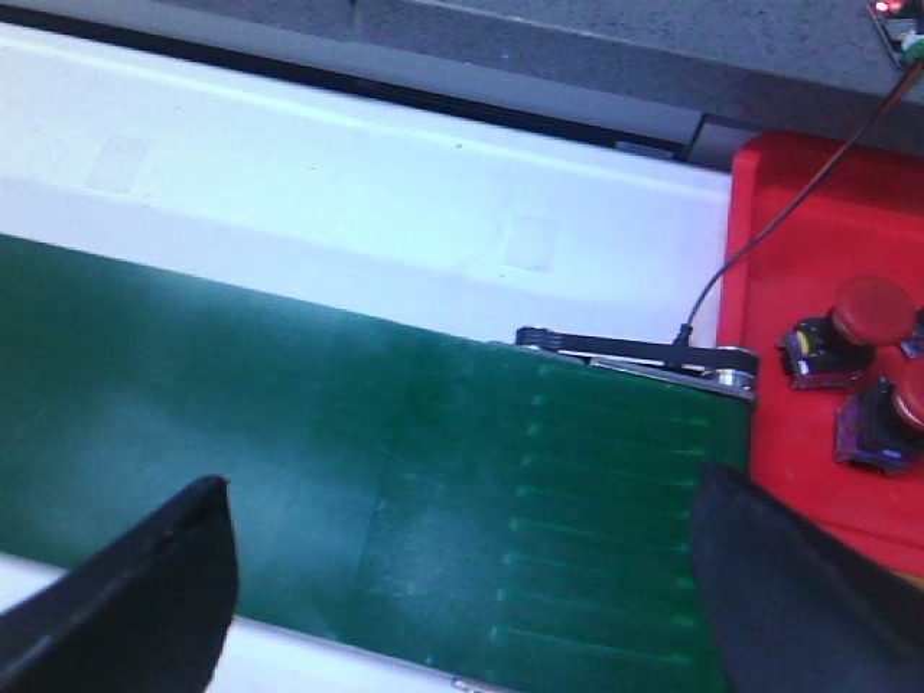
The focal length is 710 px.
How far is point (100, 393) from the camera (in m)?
0.333
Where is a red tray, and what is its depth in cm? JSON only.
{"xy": [858, 224], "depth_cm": 46.0}
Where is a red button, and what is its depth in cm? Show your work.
Location: (874, 311)
Endpoints: (873, 276), (873, 344)
Apparent size = 344 - 276 = 68 px
Actual size: about 3.5 cm
Depth = focal length * actual size / apparent size = 710 * 3.5 / 68 = 36.5 cm
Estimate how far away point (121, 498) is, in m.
0.312
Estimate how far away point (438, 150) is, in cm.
48.6
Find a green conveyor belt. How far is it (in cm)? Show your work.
Location: (459, 506)
Endpoints: (324, 635), (392, 323)
Apparent size = sqrt((392 - 324)^2 + (635 - 323)^2) = 319 px
Actual size: about 14.1 cm
Depth = focal length * actual size / apparent size = 710 * 14.1 / 319 = 31.4 cm
